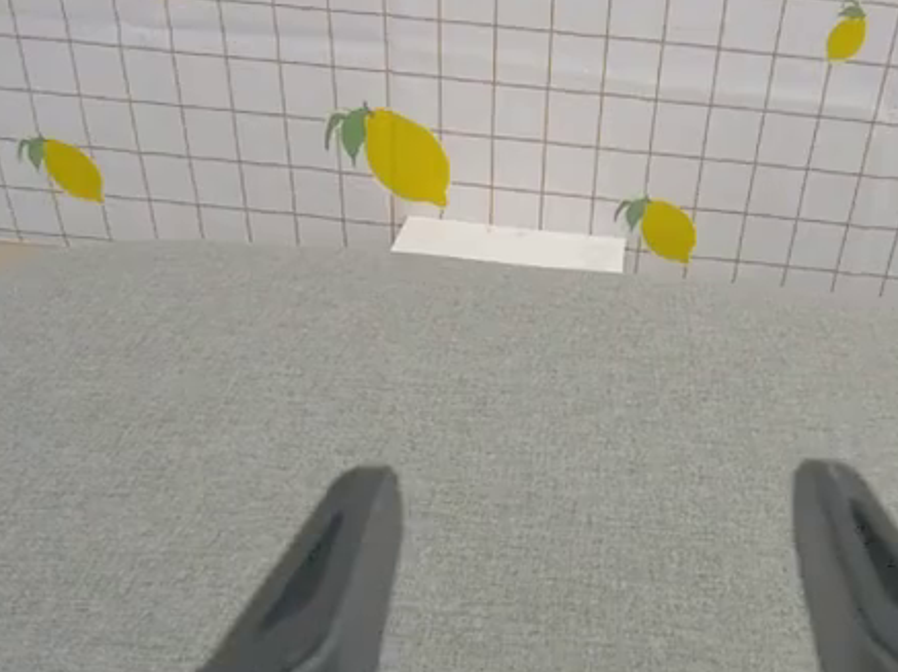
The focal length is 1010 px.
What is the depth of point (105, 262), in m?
0.448
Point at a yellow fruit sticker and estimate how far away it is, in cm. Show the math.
Position in the image: (368, 128)
Edge pixels: (341, 112), (446, 187)
Span in the image = sqrt((446 - 341)^2 + (187 - 112)^2) = 129 px
Real span ≈ 10.8 cm
Distance = focal length * real span / span in the image = 1010 * 10.8 / 129 = 84.6 cm
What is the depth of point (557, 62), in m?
0.817
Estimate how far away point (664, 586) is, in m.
0.284
